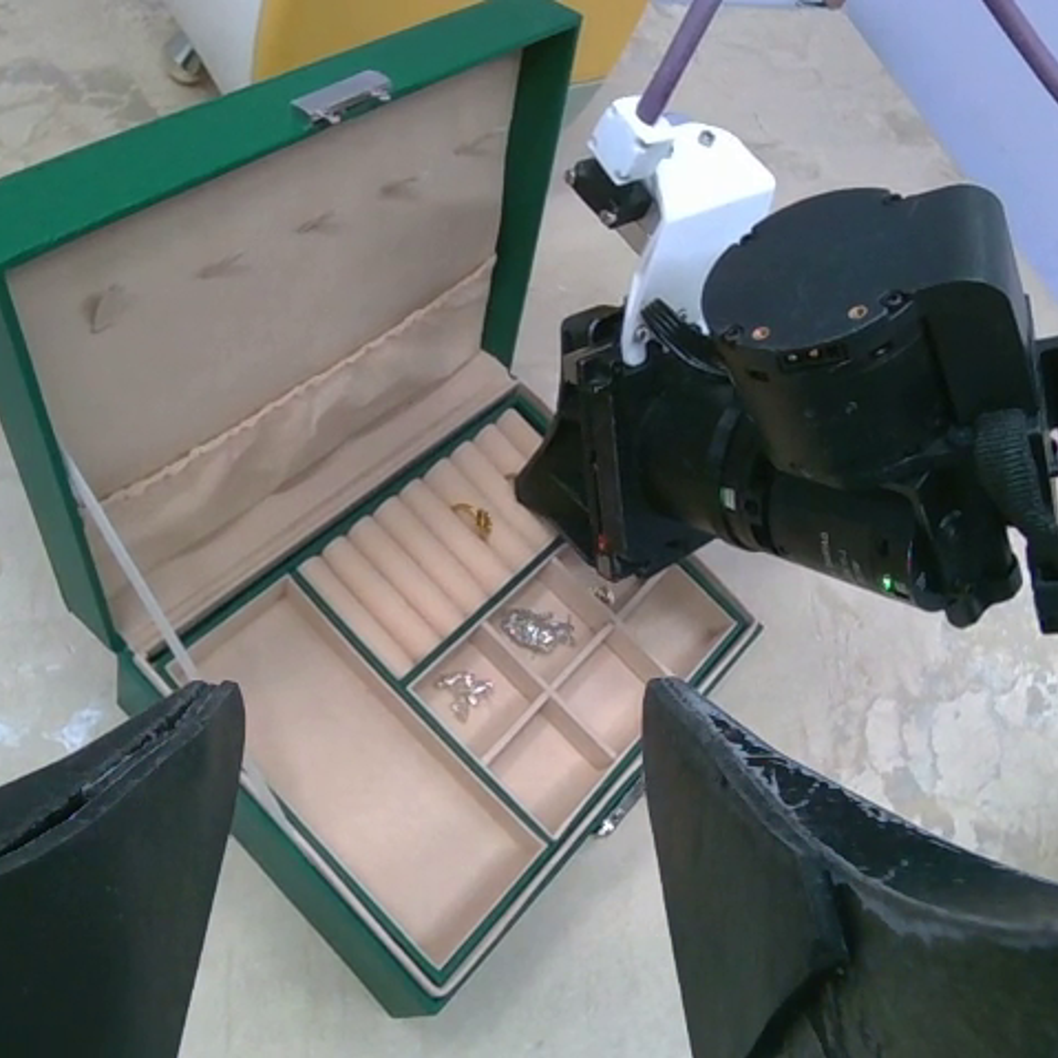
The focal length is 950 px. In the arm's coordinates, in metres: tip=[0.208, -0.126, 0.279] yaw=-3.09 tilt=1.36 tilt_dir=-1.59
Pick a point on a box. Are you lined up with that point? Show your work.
Box: pixel (237, 277)
Going straight down, the gripper lands at: (252, 924)
Gap right in the image ≈ -0.045 m
Gap up in the image ≈ 0.171 m
Image right, in the arm's axes = (cos(yaw), sin(yaw)) = (cos(-3.09), sin(-3.09)) = (-0.999, -0.052)
Image up, in the arm's axes = (-sin(yaw), cos(yaw)) = (0.052, -0.999)
Move = gap right × image right + gap up × image up = -0.045 × (-0.999, -0.052) + 0.171 × (0.052, -0.999) = (0.054, -0.168) m
Target = tip + move = (0.208, -0.126) + (0.054, -0.168) = (0.262, -0.294) m
Distance to move = √(0.054² + (-0.168)²) = 0.176 m
Lined up (within 0.02 m)? 0.176 ≥ 0.02, so no
